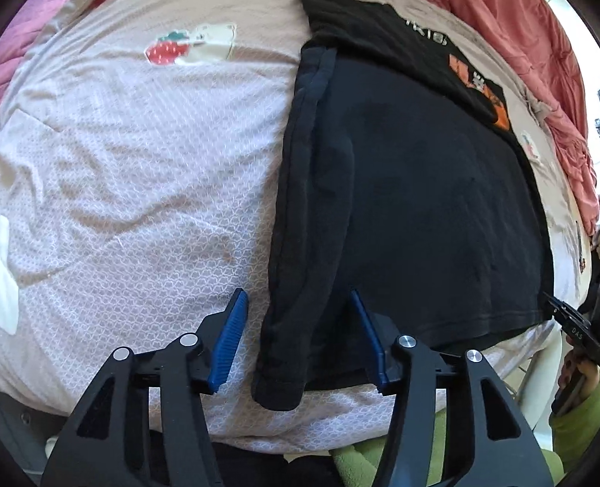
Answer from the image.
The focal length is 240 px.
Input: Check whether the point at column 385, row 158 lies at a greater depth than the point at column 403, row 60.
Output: Nope.
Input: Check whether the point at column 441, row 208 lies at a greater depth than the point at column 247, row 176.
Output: Yep.
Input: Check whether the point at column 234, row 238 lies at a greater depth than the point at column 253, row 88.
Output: Nope.
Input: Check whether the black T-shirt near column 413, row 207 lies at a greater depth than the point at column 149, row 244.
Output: Yep.
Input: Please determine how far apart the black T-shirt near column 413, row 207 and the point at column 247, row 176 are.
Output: 10.6 centimeters.
